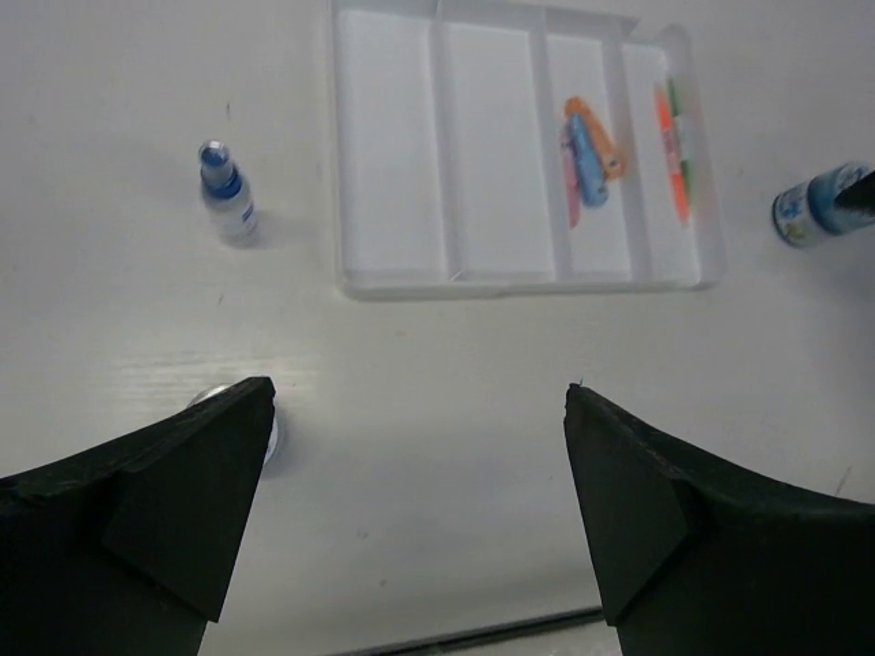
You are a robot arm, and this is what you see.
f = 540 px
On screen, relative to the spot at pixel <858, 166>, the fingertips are lower.
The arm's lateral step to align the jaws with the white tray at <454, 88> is 1.8 cm right.
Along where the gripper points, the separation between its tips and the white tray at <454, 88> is 40.1 cm.
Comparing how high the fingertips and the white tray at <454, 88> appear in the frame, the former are lower.
